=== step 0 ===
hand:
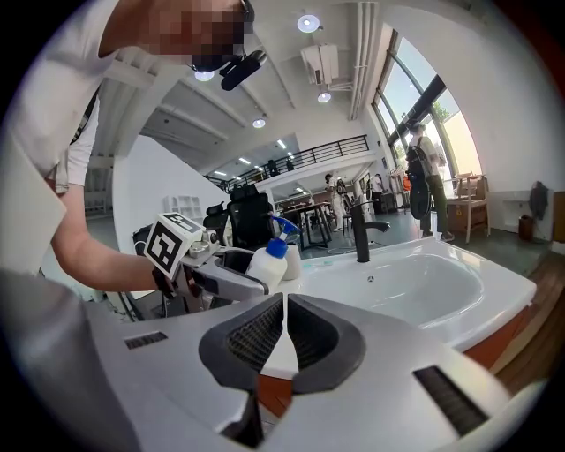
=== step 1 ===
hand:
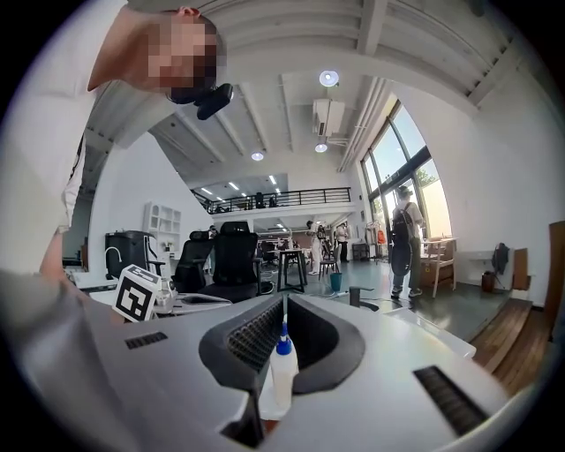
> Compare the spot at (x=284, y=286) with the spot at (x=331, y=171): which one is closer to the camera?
the spot at (x=284, y=286)
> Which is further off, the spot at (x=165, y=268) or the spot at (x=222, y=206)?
the spot at (x=222, y=206)
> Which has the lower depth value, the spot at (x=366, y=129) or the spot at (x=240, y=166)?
the spot at (x=366, y=129)
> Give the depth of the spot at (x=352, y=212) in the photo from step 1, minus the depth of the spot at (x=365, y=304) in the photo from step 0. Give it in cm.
628 centimeters
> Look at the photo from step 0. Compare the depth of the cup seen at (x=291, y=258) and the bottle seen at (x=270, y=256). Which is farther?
the cup
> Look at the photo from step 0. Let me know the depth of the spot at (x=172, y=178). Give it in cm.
293 centimeters
